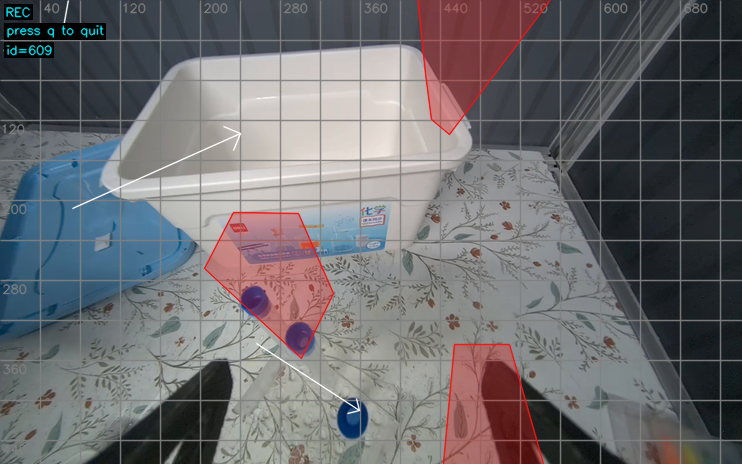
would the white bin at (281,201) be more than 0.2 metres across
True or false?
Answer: true
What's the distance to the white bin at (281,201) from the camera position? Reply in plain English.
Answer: About 0.240 metres.
